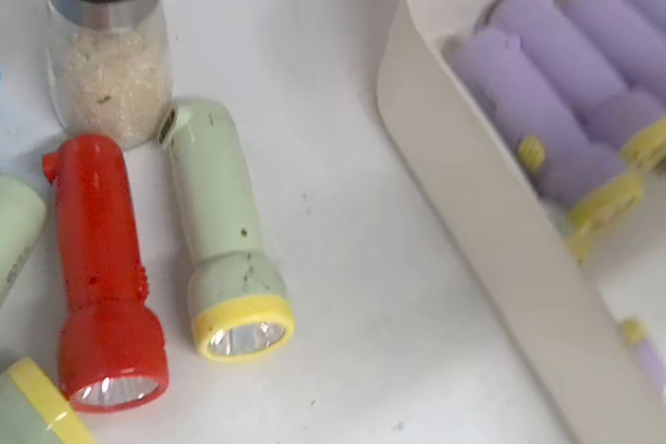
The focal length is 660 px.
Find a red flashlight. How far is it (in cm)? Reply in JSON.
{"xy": [112, 357], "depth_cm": 26.6}
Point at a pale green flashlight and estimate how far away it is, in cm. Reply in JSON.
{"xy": [237, 303], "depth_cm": 28.0}
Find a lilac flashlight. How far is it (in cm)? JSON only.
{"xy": [578, 172], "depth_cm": 33.4}
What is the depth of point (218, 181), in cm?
31.2
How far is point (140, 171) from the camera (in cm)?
35.0
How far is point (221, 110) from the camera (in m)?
0.332
